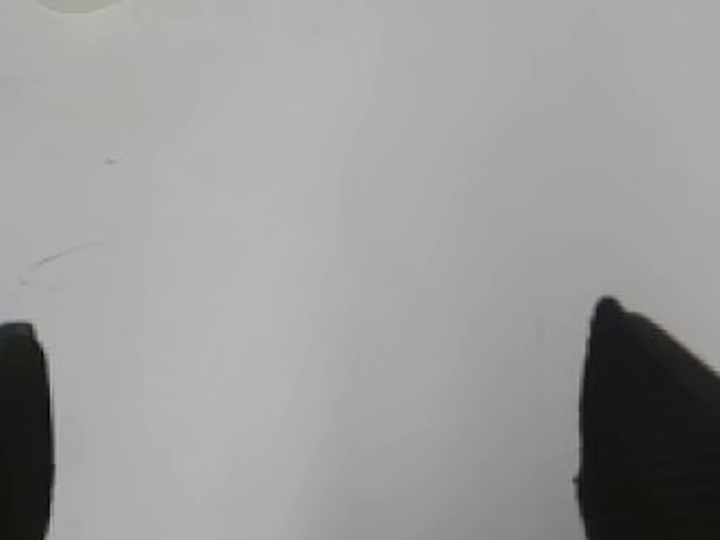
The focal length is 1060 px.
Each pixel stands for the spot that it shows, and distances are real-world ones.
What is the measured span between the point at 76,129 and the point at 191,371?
0.117m

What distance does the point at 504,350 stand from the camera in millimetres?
366

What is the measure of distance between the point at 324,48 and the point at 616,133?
0.122m

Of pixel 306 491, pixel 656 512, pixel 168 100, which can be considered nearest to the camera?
pixel 656 512

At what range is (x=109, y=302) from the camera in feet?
1.232

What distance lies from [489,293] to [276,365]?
78 mm

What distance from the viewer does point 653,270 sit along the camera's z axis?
381 millimetres

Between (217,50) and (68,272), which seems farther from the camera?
(217,50)

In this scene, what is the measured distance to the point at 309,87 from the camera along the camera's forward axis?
1.388 feet

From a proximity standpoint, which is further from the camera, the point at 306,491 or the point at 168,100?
the point at 168,100

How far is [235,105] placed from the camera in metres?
0.419

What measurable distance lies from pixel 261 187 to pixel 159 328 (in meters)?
0.067

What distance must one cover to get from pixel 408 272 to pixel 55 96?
16.2 cm

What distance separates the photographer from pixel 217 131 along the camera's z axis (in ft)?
1.353

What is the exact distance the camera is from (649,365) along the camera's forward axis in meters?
0.106

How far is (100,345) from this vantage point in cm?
36.7

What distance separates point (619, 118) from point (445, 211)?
0.081 meters

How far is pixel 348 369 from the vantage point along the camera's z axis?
1.190 ft

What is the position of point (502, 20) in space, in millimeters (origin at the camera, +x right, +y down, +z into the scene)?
(60, -104, 440)

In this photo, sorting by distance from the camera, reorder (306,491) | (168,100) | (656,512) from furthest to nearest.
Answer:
(168,100) → (306,491) → (656,512)

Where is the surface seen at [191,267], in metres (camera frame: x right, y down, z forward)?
(-0.060, -0.001, 0.383)

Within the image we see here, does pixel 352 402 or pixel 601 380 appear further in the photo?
pixel 352 402

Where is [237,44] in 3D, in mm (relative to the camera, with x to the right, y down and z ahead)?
(-51, -94, 434)
